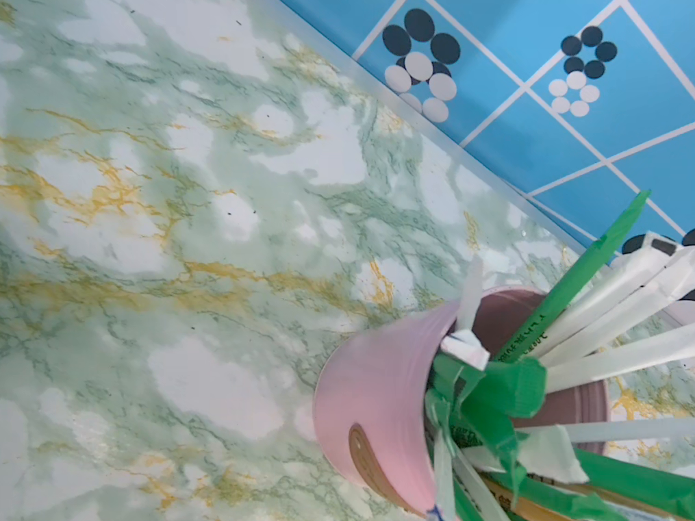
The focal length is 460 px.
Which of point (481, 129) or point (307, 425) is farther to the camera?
point (481, 129)

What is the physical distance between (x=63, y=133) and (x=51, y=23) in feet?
0.223

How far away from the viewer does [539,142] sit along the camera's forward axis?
41.1 centimetres

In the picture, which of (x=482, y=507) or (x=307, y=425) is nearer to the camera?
(x=482, y=507)

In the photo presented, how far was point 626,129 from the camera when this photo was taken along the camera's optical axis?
14.24 inches

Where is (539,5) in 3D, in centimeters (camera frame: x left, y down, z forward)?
(-13.8, -16.8, 32.3)

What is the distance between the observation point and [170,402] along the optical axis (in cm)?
28.5

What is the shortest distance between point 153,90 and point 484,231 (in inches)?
10.81

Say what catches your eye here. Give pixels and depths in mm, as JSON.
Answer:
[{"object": "white-wrapped straw", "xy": [441, 499], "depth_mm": 163}, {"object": "pink cup", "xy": [368, 406], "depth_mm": 220}]

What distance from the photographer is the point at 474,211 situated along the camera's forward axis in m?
0.410

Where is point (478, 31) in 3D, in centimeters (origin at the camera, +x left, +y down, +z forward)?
(-10.4, -16.6, 36.0)

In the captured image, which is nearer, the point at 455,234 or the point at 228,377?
the point at 228,377

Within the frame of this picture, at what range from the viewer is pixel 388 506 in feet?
1.026

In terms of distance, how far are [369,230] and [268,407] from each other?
0.145 m

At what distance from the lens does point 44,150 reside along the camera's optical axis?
300mm

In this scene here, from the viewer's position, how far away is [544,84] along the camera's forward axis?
36.6 centimetres

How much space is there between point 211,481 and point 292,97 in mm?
259

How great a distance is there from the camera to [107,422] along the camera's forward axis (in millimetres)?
272
